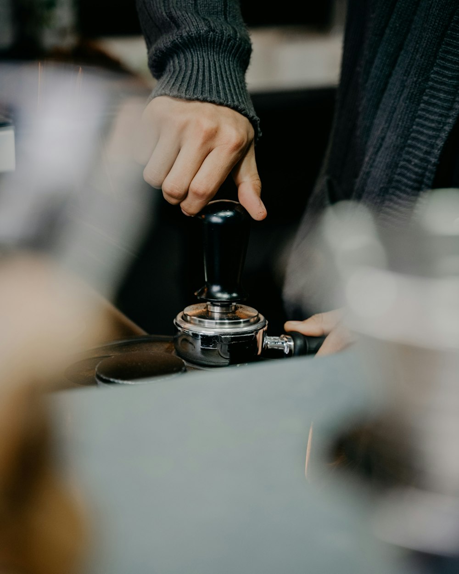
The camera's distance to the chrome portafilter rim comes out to 58.4 cm.
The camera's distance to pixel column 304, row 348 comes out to 58.8 cm.
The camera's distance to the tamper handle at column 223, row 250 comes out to 61.3 cm.
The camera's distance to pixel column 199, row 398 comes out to 46.2 cm.
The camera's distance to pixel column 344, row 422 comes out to 46.0 cm.
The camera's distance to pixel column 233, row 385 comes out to 47.1 cm.
